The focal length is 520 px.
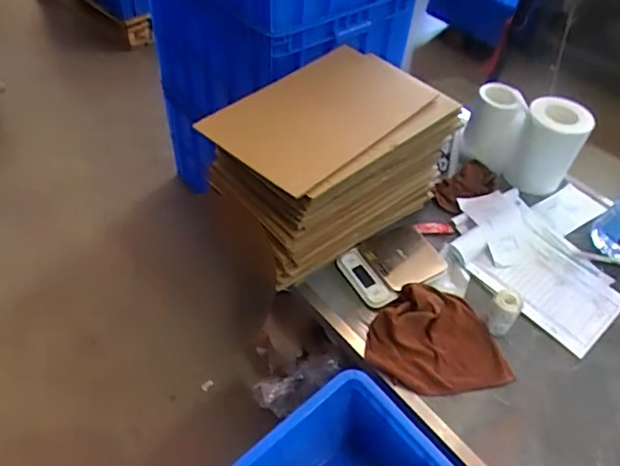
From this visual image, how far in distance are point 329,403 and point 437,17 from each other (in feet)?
7.451

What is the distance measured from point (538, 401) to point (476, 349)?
132mm

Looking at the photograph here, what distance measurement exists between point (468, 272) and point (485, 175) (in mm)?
297

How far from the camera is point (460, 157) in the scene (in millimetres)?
1323

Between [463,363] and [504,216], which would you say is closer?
[463,363]

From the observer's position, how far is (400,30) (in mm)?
1270

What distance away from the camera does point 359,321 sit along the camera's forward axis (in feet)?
3.529

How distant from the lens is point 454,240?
1103mm

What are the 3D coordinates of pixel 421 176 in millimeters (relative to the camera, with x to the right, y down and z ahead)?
(240, -121, 1112)

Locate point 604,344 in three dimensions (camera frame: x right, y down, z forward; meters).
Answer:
(0.571, 0.216, 1.004)

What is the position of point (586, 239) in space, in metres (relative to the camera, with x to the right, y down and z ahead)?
(0.626, 0.015, 1.174)

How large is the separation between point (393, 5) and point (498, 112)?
0.352 meters

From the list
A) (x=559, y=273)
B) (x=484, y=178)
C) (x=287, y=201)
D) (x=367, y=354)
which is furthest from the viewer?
(x=484, y=178)

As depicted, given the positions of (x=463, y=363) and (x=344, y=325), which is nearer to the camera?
(x=463, y=363)

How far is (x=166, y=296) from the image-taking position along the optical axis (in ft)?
5.369

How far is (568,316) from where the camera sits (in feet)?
3.383

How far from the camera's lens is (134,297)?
1630mm

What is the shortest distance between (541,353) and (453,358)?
184 mm

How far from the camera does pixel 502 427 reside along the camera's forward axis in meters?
0.923

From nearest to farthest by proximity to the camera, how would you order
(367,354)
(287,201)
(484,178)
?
1. (287,201)
2. (367,354)
3. (484,178)

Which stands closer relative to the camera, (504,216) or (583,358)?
(583,358)

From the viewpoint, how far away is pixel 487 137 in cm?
129.1

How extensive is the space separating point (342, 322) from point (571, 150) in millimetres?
670
